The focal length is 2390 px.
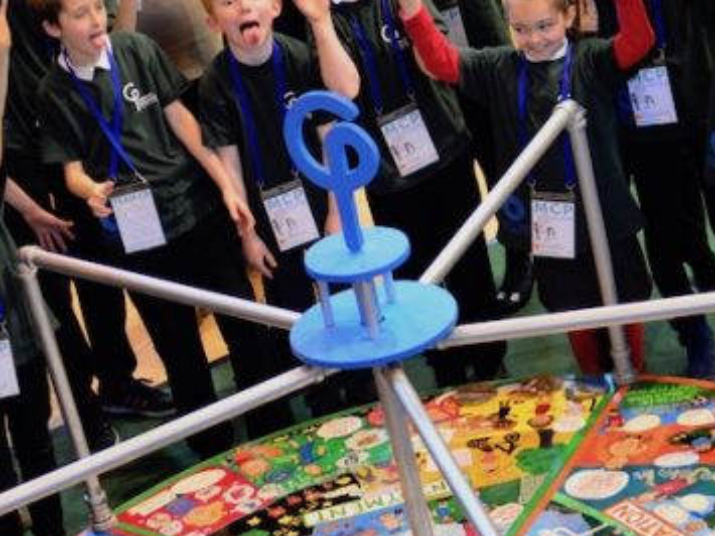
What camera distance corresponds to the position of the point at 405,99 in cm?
663

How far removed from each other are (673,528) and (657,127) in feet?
4.58

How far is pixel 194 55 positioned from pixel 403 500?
7.86 ft

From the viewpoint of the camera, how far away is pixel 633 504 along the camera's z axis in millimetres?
5679

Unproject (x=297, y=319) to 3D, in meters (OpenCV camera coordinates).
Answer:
(-0.13, 0.11, 5.03)

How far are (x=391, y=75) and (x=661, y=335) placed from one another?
124cm

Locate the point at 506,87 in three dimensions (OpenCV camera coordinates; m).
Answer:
(0.40, -0.48, 6.47)

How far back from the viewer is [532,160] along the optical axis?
5.58m

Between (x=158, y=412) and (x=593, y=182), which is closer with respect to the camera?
(x=593, y=182)

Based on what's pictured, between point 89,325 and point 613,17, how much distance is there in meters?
1.85

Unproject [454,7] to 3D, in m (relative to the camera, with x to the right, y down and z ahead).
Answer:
(0.28, -0.77, 7.17)

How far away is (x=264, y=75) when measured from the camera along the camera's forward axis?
652 cm

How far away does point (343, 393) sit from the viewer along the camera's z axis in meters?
6.98

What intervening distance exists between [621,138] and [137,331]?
2283mm

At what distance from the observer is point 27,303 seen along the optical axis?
20.8ft

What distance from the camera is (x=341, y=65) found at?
20.9 feet

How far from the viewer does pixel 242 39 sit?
641 centimetres

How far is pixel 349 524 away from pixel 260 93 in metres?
1.28

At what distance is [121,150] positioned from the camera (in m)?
6.53

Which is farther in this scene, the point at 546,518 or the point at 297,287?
the point at 297,287
